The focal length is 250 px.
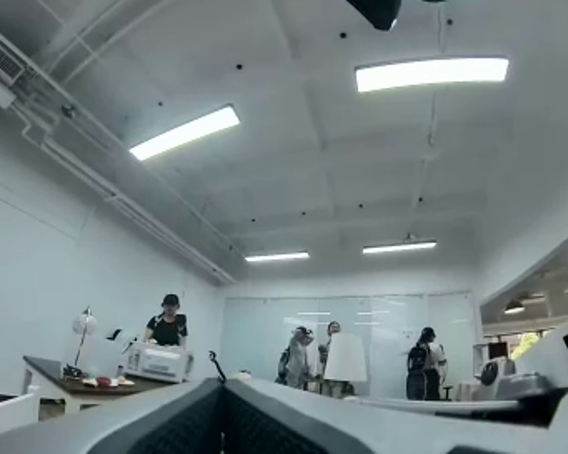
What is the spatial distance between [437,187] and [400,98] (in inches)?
79.45

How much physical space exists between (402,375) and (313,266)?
9.210ft

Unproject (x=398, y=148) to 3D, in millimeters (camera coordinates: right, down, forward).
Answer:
(1641, -1111, 3538)

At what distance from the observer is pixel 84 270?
8.380 feet

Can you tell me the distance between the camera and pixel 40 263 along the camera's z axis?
1.981 meters

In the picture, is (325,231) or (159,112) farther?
(325,231)

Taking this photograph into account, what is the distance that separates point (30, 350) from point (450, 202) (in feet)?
22.239

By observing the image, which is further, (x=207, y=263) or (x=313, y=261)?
(x=313, y=261)

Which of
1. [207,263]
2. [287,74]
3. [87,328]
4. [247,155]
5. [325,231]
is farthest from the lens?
[325,231]

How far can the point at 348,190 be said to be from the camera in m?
4.396

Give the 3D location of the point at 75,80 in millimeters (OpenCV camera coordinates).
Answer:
(-2248, -1811, 2074)

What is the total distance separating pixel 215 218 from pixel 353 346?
4.695 m

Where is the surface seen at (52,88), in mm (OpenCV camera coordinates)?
(-2327, -1608, 1811)

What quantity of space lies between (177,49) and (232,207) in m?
3.064

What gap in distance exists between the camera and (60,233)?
2.297 metres

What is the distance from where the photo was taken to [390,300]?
4.868m

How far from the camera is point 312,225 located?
507.2 centimetres

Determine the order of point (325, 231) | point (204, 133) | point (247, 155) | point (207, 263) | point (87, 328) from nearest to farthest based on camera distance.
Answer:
point (87, 328) < point (204, 133) < point (247, 155) < point (207, 263) < point (325, 231)

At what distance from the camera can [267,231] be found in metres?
5.262

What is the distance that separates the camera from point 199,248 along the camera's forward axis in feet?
16.334

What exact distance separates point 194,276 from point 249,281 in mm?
1373

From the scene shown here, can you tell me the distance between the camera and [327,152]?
11.841ft
